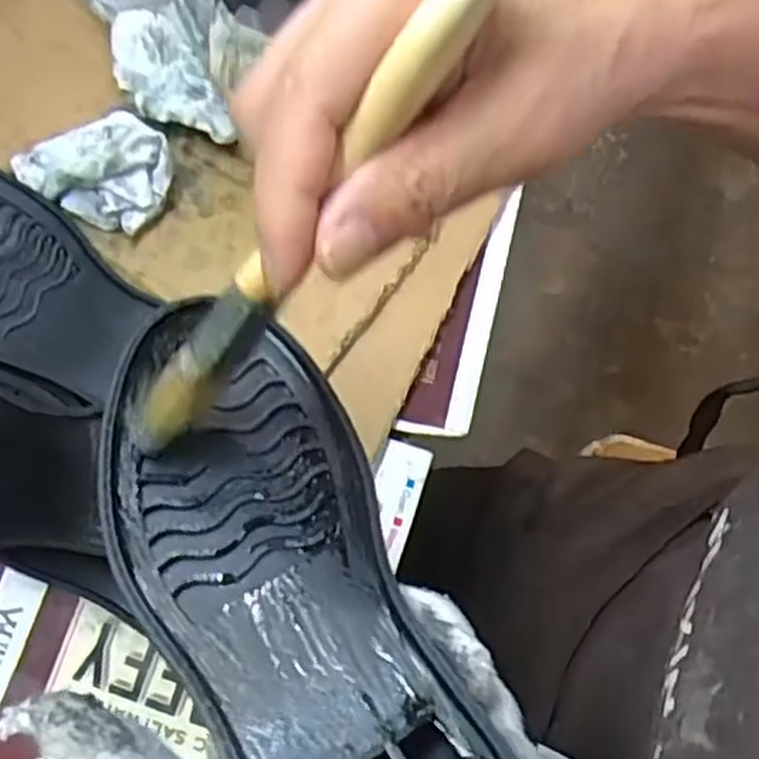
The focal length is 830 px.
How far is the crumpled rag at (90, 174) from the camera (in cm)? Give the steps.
Edges: (38, 143), (157, 218)
Actual size ≈ 6.6 cm
Apparent size = sqrt((157 - 38)^2 + (218 - 143)^2) = 141 px
Distance = focal length * actual size / apparent size = 830 * 6.6 / 141 = 38.9 cm
